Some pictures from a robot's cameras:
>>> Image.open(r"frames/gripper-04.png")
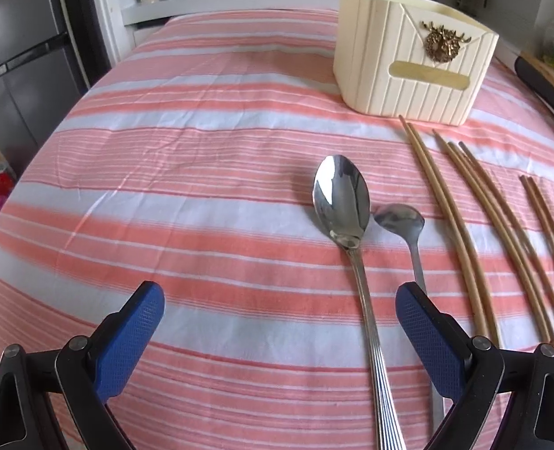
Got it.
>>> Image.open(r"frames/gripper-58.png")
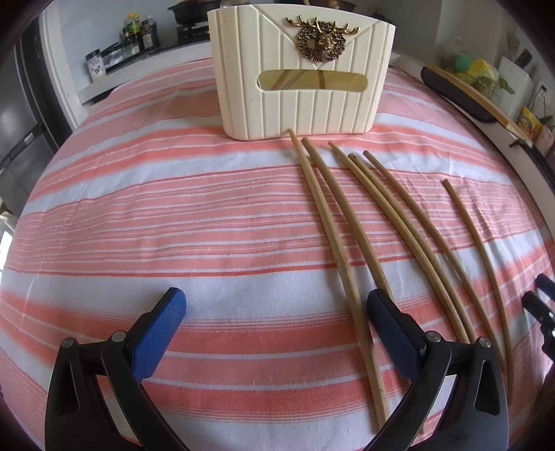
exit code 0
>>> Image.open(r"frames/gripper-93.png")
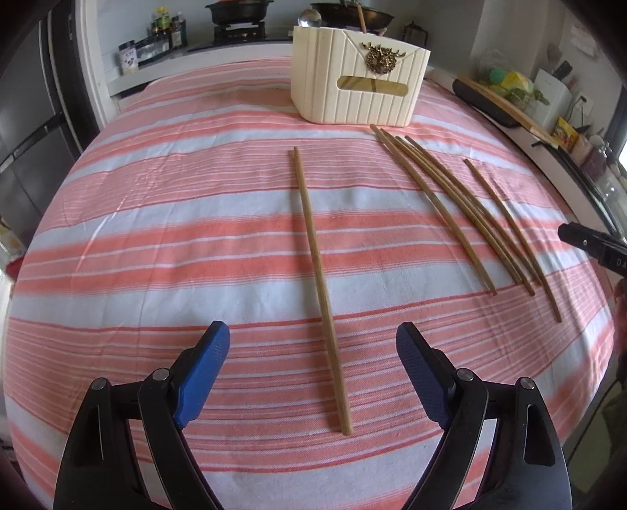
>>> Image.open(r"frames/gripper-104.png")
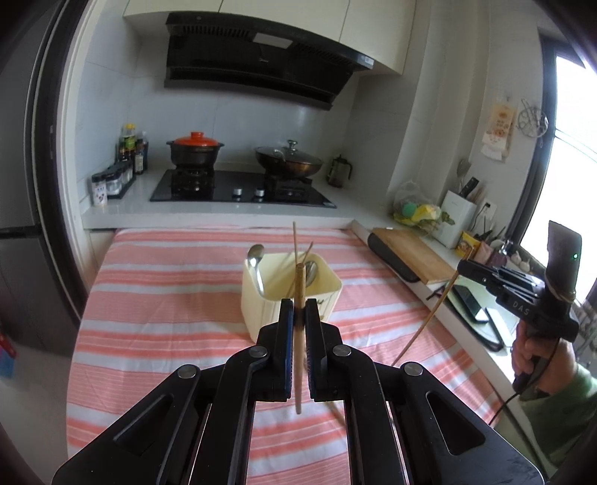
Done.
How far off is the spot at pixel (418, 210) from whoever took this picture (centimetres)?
approx. 91.7 centimetres
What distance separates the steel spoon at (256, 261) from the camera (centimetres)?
approx. 42.5 centimetres
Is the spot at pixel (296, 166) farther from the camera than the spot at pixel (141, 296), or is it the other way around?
the spot at pixel (296, 166)
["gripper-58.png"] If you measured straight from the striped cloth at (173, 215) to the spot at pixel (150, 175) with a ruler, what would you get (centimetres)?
approx. 5.9 centimetres
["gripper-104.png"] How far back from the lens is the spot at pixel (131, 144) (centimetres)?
approx. 78.9 centimetres
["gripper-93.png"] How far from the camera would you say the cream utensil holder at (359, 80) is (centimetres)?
approx. 22.1 centimetres
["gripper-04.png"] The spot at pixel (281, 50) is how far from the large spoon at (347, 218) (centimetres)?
approx. 30.7 centimetres
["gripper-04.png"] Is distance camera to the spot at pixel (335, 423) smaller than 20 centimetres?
yep
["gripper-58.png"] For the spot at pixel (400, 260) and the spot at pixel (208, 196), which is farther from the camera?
the spot at pixel (208, 196)
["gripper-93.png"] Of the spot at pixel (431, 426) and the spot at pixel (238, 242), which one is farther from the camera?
the spot at pixel (238, 242)
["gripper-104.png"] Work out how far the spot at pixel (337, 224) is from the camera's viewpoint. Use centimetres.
approx. 91.4 centimetres
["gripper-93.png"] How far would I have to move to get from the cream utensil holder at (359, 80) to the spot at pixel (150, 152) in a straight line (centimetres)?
approx. 25.8 centimetres
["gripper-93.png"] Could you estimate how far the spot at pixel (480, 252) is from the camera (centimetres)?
approx. 17.5 centimetres
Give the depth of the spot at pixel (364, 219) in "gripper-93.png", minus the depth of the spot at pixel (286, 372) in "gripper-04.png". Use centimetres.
4.6 centimetres
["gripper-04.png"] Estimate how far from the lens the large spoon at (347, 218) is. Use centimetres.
approx. 17.8 centimetres
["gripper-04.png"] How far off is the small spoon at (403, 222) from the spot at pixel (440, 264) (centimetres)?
approx. 4.1 centimetres
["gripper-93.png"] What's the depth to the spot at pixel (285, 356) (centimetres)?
approx. 12.2 centimetres
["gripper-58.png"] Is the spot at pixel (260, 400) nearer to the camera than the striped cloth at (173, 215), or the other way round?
the spot at pixel (260, 400)
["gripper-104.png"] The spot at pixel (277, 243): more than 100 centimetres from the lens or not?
nope
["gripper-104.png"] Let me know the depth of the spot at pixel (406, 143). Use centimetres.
approx. 92.2 centimetres
